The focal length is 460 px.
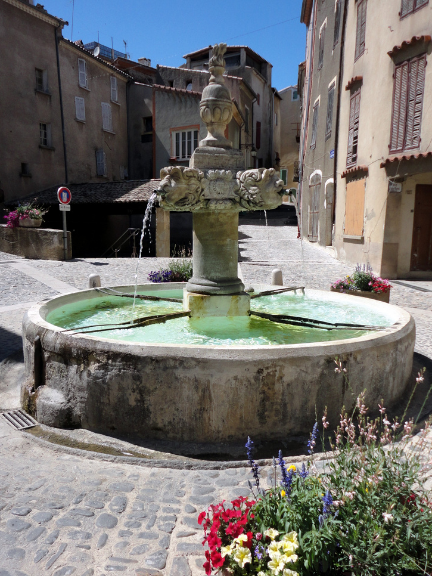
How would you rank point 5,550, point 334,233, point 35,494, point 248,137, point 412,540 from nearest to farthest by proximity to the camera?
point 412,540
point 5,550
point 35,494
point 334,233
point 248,137

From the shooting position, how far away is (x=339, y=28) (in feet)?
55.7

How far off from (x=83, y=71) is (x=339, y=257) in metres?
17.2

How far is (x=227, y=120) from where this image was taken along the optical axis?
5.37 m

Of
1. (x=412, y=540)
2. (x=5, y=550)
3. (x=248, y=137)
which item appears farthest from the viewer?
(x=248, y=137)

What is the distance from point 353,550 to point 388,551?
13 centimetres

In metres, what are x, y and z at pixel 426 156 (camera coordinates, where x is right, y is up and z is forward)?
(5.24, 3.27, 11.53)

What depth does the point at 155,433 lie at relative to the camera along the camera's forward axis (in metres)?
3.59

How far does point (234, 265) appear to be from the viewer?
533cm

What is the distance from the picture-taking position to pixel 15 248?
53.9 ft

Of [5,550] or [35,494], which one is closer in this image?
[5,550]

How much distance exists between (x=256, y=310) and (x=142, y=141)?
78.3ft

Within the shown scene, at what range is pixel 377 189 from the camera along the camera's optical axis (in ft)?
43.2

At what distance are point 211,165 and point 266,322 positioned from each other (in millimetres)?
1978

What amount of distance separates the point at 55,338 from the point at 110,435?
37.9 inches

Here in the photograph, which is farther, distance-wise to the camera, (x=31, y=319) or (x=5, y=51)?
(x=5, y=51)

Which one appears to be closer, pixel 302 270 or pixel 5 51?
pixel 302 270

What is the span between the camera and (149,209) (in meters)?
5.54

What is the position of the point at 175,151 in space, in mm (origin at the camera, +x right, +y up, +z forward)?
(-2194, 7362, 25007)

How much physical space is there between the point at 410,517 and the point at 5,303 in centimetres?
908

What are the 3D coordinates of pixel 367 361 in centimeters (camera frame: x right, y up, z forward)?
(126, -62, 383)

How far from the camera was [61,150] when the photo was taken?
2313cm

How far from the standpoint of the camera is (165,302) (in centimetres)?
705
